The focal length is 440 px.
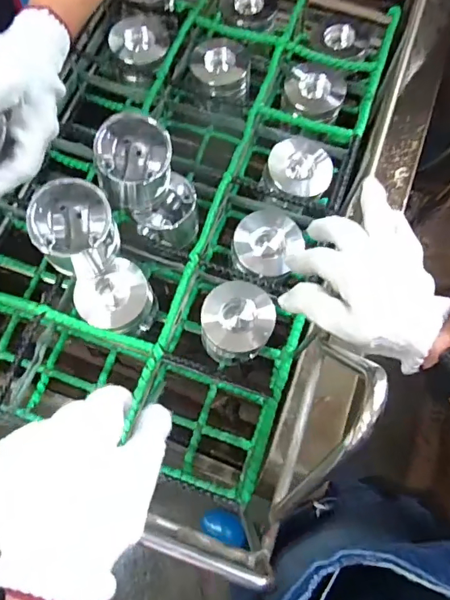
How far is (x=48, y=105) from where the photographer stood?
1.371ft

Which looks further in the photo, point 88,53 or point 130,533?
point 88,53

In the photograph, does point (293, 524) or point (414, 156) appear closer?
point (293, 524)

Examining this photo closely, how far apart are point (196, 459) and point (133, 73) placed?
62.7 centimetres

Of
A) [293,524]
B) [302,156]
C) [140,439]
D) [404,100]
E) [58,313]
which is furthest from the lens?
[404,100]

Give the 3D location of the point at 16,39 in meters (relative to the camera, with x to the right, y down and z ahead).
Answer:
(-0.185, -0.231, 0.389)

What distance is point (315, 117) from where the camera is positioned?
0.704 m

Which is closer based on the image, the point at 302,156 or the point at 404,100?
the point at 302,156

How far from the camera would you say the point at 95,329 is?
554 mm

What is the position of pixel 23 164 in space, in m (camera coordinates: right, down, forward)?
(-0.194, -0.130, 0.422)

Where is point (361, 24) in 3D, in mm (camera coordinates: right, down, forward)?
(218, -442, 704)

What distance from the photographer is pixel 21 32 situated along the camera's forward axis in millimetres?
392

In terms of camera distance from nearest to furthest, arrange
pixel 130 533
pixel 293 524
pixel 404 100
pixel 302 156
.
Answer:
pixel 130 533 < pixel 293 524 < pixel 302 156 < pixel 404 100

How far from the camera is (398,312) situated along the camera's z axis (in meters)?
0.350

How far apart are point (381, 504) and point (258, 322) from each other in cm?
25.0

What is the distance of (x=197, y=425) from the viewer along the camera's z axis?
609 mm

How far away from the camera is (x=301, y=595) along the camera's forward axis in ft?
0.680

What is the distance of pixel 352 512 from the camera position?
48.0 centimetres

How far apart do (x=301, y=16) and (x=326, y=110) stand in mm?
219

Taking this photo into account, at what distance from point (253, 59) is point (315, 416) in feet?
1.889

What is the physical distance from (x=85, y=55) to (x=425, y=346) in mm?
699

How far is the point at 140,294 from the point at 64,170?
1.041 ft

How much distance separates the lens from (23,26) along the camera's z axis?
39.7 cm
